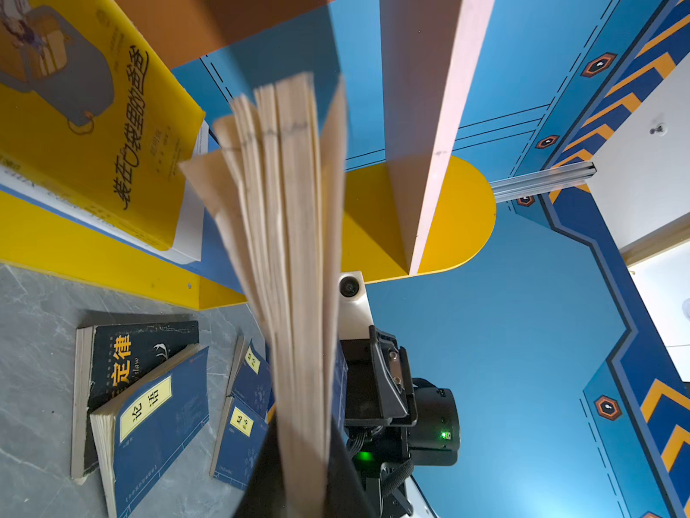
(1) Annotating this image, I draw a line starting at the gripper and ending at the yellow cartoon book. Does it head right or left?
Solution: Left
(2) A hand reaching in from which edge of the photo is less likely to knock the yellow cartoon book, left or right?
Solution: Right
